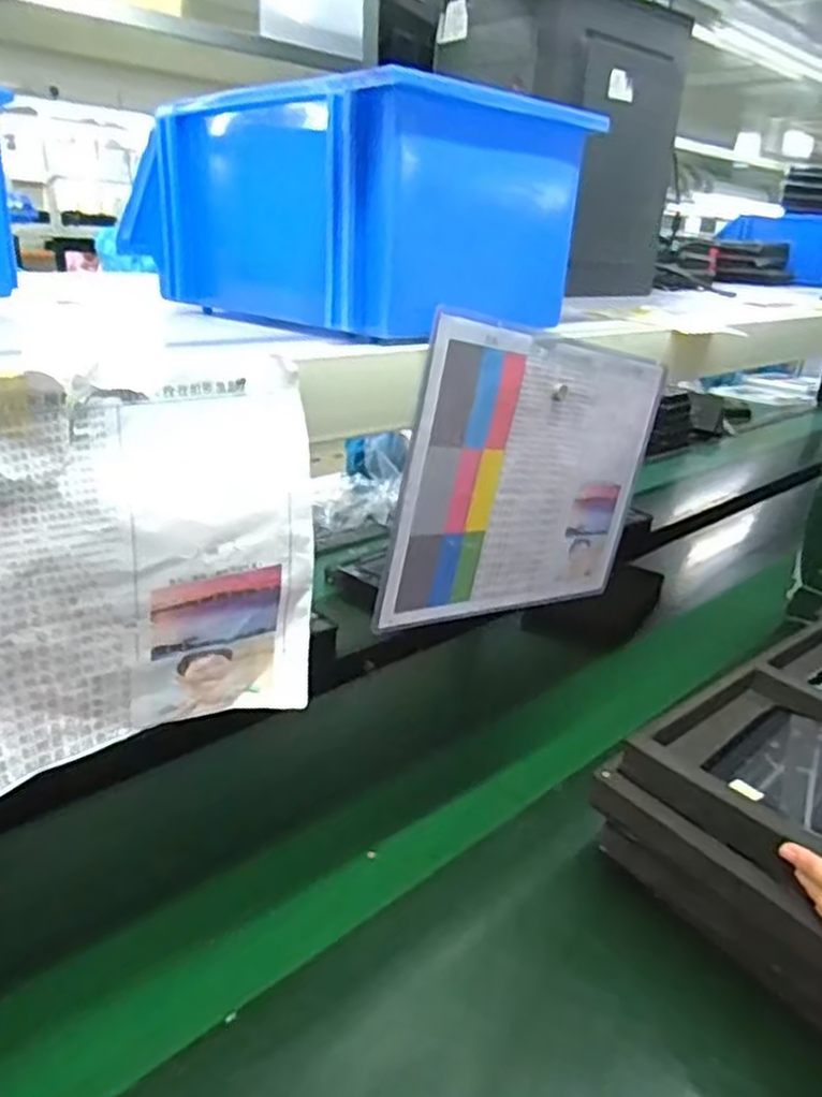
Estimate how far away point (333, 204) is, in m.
0.520
